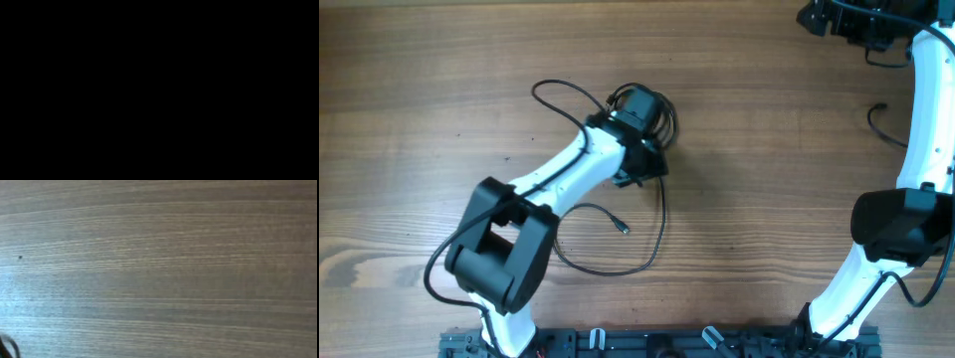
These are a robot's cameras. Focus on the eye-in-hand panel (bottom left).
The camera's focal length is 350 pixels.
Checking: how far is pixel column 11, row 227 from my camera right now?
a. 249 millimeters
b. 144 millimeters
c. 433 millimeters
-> c
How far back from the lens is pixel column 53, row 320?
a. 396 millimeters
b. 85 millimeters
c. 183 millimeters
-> a
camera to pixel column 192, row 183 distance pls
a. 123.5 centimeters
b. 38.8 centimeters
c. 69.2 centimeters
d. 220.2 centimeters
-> b
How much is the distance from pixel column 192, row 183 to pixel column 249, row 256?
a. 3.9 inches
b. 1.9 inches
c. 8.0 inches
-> a
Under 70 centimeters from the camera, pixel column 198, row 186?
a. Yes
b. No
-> a
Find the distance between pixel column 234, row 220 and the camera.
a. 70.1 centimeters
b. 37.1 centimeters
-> b
